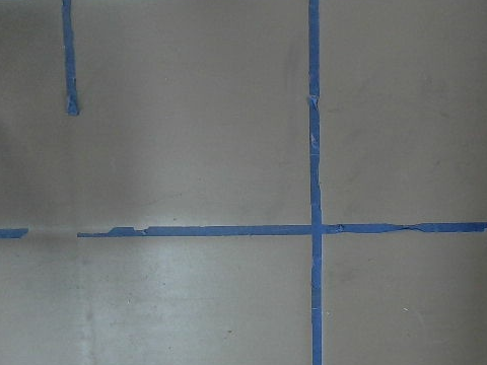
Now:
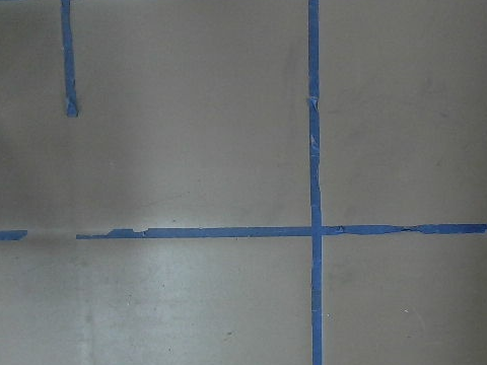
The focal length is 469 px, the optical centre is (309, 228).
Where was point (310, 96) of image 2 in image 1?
[311, 95]
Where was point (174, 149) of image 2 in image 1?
[174, 148]
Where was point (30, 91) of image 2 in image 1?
[31, 90]
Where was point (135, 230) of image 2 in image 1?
[136, 228]
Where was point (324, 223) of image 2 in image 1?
[324, 222]
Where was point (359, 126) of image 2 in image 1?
[359, 125]
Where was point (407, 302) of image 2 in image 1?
[407, 301]
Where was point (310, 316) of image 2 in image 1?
[310, 315]
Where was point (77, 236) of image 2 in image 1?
[78, 234]
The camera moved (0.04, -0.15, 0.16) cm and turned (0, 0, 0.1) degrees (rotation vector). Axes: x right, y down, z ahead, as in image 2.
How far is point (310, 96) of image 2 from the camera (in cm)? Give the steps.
Same point in image 1: (311, 95)
Lens distortion: small
Without the rotation = (311, 95) rotated by (0, 0, -0.1) degrees = (311, 95)
Shift in x = 311 - 310 = 1 px, too small to triangulate
Depth ≈ 46.7 cm
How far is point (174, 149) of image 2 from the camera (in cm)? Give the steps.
Same point in image 1: (174, 148)
Lens distortion: small
Without the rotation = (174, 148) rotated by (0, 0, -0.1) degrees = (174, 148)
Shift in y = 148 - 149 = -1 px, too small to triangulate
Depth ≈ 47.5 cm
